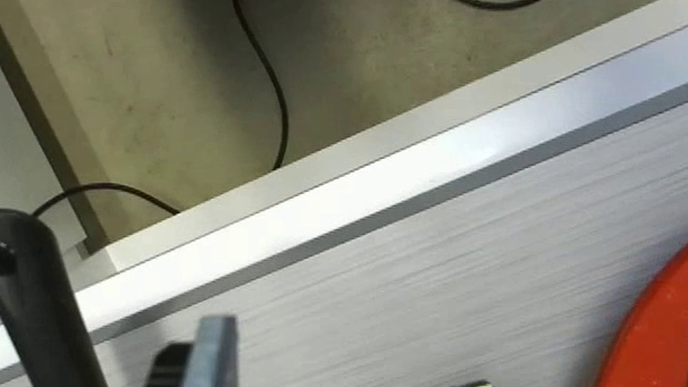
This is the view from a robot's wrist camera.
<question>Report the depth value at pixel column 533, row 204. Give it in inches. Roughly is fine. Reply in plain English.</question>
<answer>Pixel column 533, row 204 sits 14 inches from the camera.</answer>
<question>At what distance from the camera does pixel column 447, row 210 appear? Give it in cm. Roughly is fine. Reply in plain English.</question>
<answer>The distance between the lens and pixel column 447, row 210 is 35 centimeters.</answer>
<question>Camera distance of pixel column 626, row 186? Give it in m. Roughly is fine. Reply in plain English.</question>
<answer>The z-distance from the camera to pixel column 626, row 186 is 0.34 meters.</answer>
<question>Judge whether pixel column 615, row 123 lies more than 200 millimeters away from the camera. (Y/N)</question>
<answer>Y.</answer>
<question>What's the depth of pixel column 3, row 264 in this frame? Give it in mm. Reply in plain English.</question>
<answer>Seen from the camera, pixel column 3, row 264 lies at a depth of 297 millimeters.</answer>
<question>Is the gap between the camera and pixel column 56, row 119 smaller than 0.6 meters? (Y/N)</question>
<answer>N.</answer>
